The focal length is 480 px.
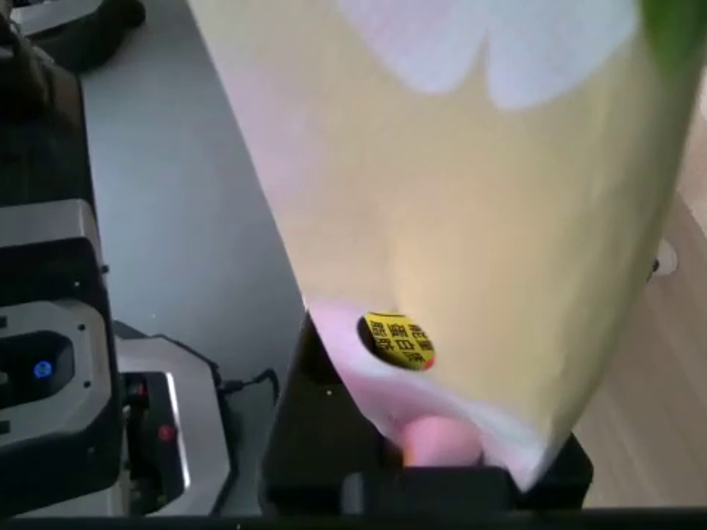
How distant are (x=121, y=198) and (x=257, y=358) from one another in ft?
2.242

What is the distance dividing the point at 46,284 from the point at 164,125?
3.885 ft

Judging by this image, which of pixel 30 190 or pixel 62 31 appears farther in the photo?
pixel 62 31

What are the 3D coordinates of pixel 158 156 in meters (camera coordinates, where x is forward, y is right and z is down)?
(1.536, -0.628, -0.349)

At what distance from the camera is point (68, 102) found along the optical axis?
0.633 m

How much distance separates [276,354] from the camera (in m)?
1.269

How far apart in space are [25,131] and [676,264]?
2.751ft

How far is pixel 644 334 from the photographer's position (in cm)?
57.9

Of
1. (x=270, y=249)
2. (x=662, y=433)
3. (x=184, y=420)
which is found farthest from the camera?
(x=270, y=249)

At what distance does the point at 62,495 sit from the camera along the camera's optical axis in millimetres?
465

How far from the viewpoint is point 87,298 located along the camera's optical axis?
1.804 feet

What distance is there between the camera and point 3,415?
46.7cm

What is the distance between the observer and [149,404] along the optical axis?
3.549 feet

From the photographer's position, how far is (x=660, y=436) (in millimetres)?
534

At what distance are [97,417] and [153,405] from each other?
24.98 inches

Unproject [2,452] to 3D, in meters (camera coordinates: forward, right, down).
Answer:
(0.457, -0.341, 0.182)

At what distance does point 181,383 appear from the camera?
3.605ft

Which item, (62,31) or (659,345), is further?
(62,31)

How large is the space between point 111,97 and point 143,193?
0.436 metres

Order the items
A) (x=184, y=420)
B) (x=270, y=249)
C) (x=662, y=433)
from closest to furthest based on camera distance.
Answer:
1. (x=662, y=433)
2. (x=184, y=420)
3. (x=270, y=249)

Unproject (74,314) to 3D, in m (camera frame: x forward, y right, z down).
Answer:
(0.525, -0.309, 0.055)

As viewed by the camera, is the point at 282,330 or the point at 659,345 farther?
the point at 282,330

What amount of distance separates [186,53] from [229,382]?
1.204 meters
